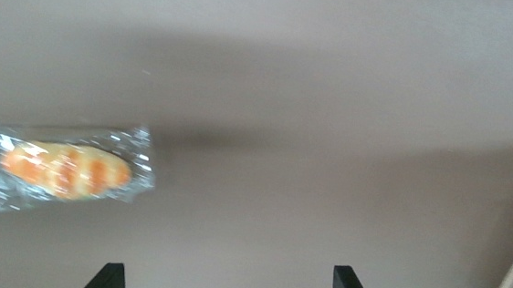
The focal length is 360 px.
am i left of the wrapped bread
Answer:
no
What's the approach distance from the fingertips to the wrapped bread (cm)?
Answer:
24.1
